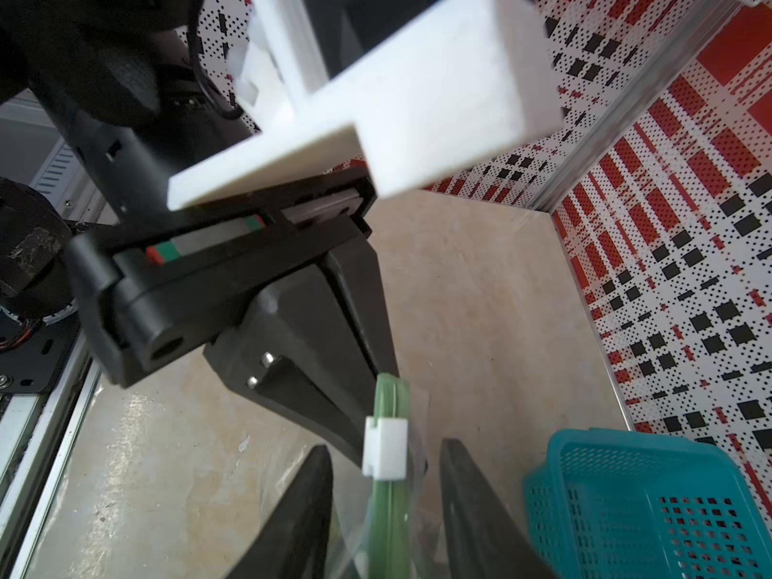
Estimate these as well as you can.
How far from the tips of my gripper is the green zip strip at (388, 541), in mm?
It's 16 mm.
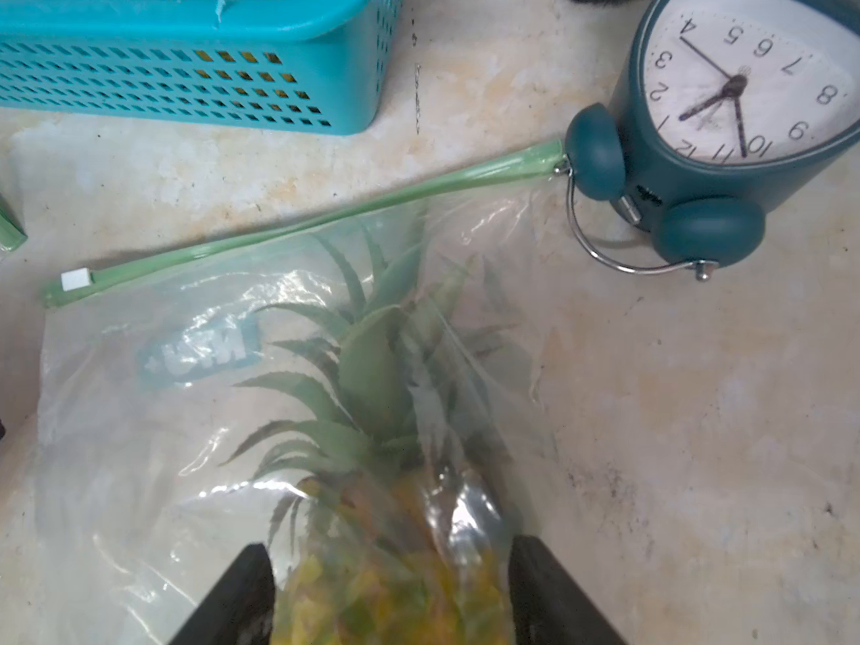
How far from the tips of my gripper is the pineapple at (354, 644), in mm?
It's 28 mm.
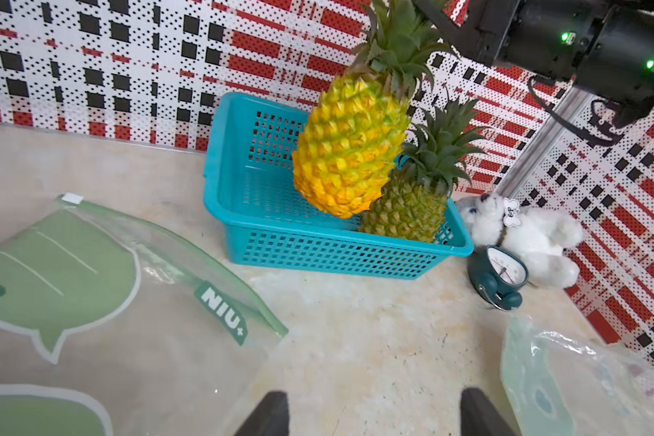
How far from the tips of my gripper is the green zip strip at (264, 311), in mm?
It's 314 mm.
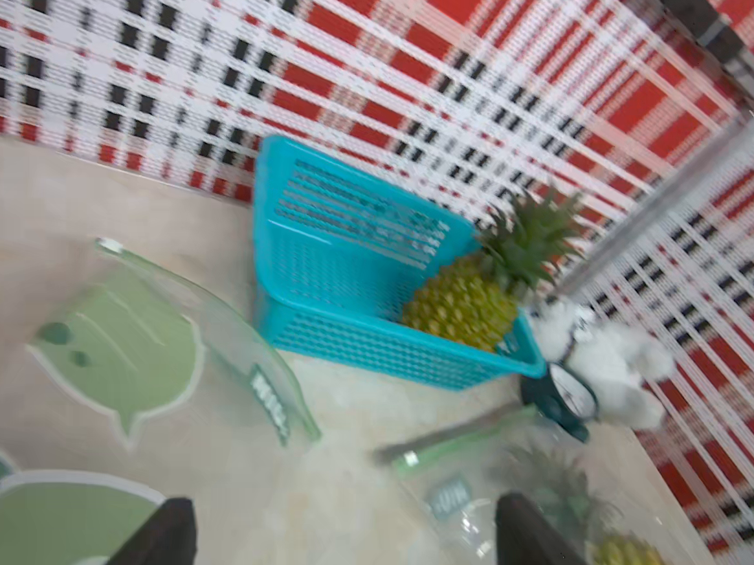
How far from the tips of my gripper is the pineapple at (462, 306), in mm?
It's 402 mm.
